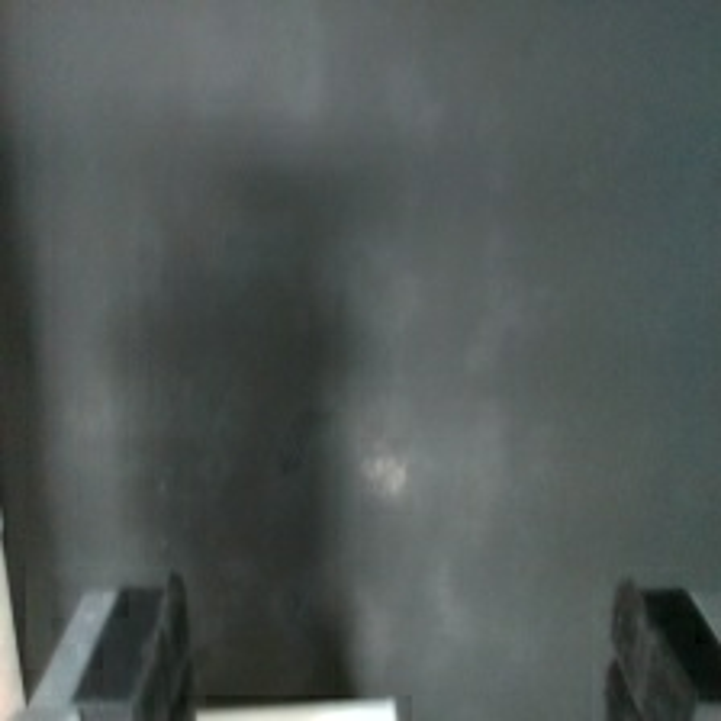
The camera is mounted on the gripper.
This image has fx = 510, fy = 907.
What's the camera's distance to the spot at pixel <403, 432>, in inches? 6.5in
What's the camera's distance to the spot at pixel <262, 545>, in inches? 6.7in
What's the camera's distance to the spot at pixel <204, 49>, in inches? 5.2in
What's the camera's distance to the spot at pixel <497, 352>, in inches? 6.4in
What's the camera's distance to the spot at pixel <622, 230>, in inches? 6.1in
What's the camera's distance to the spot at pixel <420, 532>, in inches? 6.9in
